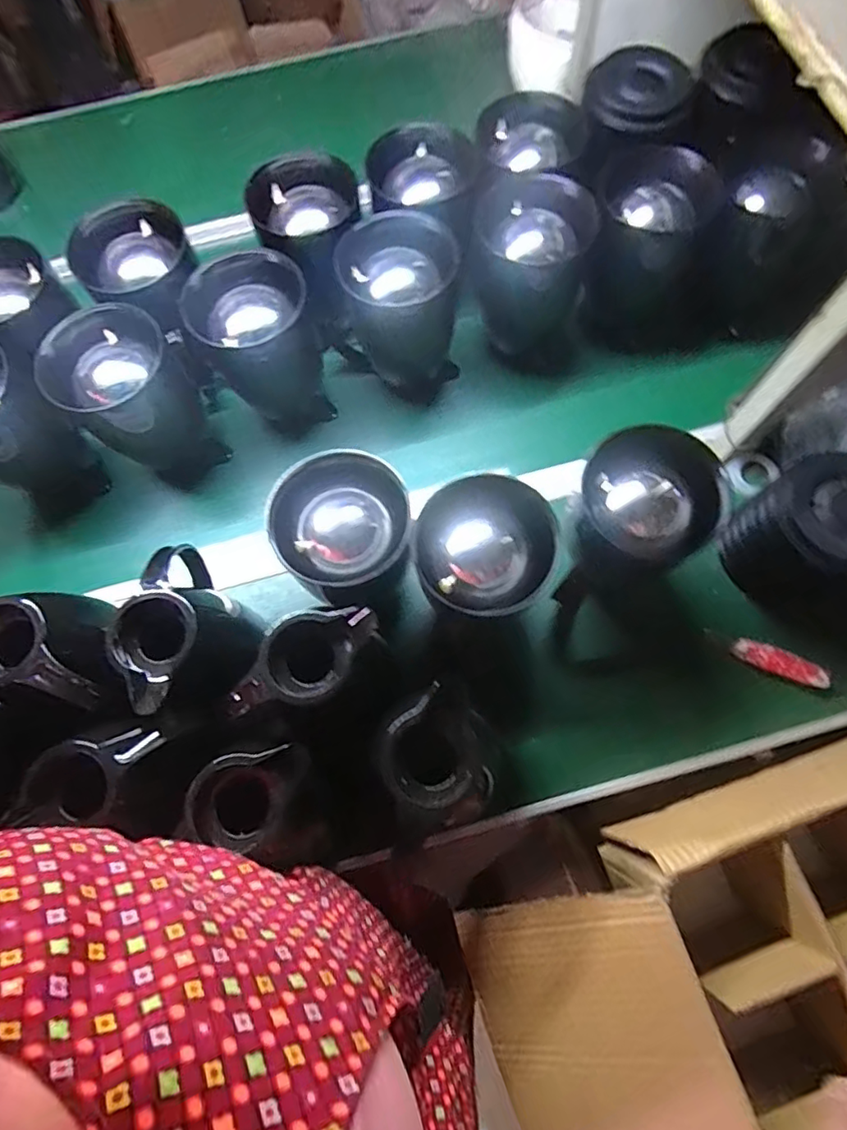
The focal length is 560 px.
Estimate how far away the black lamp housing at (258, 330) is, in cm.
67.3
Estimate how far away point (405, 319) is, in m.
0.634
